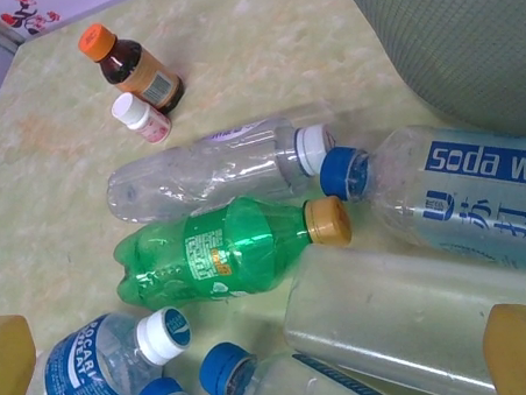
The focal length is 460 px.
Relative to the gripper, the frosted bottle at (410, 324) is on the right.
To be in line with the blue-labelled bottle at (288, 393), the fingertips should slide seventeen millimetres right.
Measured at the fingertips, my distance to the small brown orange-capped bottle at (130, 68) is three hundred thirty-seven millimetres.
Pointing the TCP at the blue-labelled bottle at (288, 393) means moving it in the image down.
